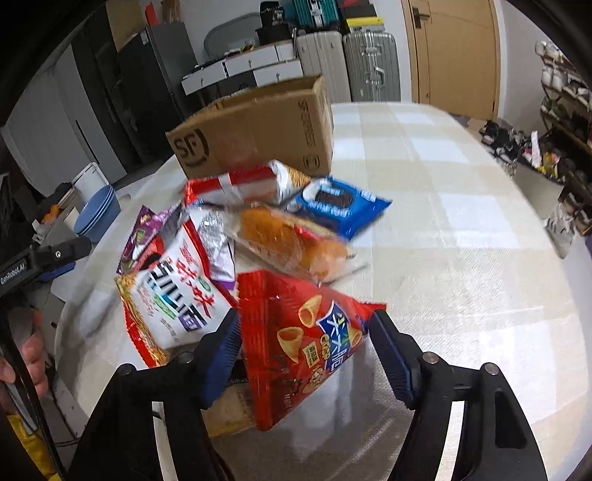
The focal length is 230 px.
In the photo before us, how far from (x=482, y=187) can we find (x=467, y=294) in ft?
0.497

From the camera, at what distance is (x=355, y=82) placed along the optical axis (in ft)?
3.904

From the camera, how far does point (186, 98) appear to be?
4.614ft

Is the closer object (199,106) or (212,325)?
(212,325)

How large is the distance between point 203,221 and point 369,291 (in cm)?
14.6

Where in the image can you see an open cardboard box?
(259, 130)

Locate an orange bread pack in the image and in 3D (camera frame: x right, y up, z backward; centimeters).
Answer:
(292, 241), at (-0.8, 0.9, -14.0)

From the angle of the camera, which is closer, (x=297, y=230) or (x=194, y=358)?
(x=194, y=358)

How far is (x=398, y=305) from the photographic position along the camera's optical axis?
140mm

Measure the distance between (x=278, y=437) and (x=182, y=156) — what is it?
31.5 cm

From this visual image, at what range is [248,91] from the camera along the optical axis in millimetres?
300

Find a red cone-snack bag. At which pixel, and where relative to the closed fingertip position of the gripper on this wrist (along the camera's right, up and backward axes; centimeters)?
(296,355), offset (-0.5, -0.6, 3.9)

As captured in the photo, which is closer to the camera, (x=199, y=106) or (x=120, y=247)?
(x=120, y=247)

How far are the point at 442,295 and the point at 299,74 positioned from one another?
5.496 ft

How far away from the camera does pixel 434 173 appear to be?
0.730 feet

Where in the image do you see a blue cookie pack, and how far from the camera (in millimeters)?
(340, 204), 178 millimeters

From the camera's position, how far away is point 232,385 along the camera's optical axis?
0.121 meters

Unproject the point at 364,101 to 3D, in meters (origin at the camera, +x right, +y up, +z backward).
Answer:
(0.408, 1.087, -1.290)

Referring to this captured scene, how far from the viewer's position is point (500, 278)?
0.128 meters

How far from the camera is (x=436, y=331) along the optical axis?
121 mm

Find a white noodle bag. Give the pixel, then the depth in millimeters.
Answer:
[178,292], 127 millimeters

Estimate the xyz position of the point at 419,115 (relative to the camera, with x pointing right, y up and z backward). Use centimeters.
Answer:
(23.1, 28.6, -35.6)
